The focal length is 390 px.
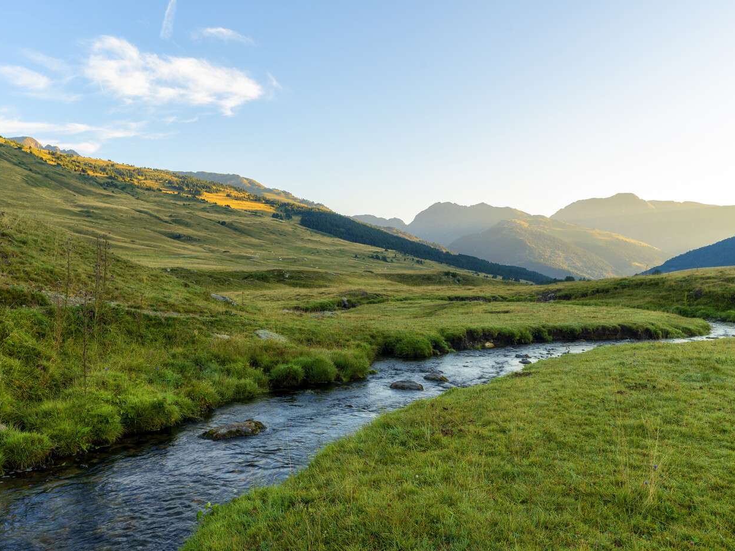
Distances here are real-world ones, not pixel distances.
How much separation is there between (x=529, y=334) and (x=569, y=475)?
37.3 m

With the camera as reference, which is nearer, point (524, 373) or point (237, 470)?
point (237, 470)

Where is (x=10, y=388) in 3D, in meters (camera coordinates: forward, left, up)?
(16.46, 14.79, -4.72)

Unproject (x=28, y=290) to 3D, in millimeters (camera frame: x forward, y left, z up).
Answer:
(22542, 19250, -901)

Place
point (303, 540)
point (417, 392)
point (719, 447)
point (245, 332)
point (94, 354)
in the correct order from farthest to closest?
1. point (245, 332)
2. point (417, 392)
3. point (94, 354)
4. point (719, 447)
5. point (303, 540)

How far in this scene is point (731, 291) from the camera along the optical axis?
69901mm

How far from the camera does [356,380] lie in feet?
91.9

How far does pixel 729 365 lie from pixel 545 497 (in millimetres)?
20593

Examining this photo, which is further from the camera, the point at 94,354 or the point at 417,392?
the point at 417,392

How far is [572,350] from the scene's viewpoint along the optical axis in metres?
38.7

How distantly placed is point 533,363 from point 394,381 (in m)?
11.2

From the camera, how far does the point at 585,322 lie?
49.0 m

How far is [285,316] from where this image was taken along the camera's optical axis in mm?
42337

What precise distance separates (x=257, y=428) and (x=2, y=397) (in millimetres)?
9929

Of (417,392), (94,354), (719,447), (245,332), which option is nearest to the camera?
(719,447)

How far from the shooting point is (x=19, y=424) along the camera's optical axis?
49.9 feet

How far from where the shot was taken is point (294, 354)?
28179 millimetres

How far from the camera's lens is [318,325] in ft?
129

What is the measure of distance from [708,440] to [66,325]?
28.8m

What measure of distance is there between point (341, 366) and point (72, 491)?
17.7m

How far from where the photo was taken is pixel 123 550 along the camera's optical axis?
9.98 meters

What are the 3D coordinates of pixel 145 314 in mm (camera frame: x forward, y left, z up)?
(26611, 14991, -2630)

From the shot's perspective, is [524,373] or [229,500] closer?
[229,500]
